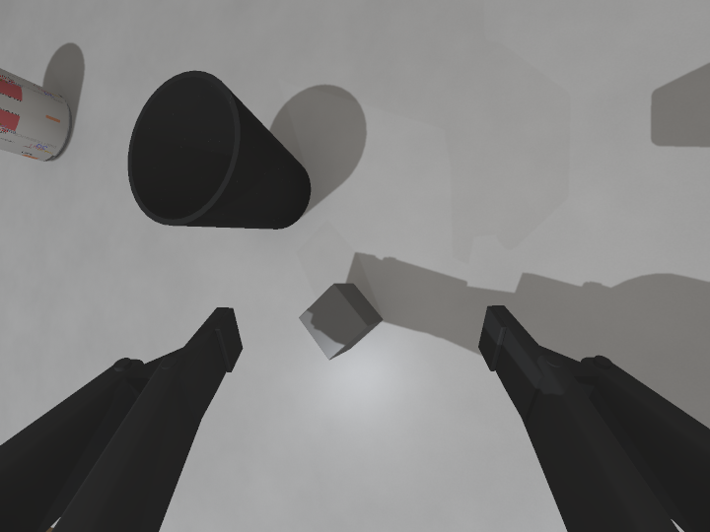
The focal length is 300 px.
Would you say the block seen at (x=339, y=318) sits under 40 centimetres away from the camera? Yep
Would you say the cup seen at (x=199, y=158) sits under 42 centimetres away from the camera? Yep
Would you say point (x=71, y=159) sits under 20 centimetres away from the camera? Nope
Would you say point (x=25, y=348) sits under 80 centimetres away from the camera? Yep
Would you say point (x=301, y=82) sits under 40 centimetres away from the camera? Yep
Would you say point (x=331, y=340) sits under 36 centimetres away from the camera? Yep
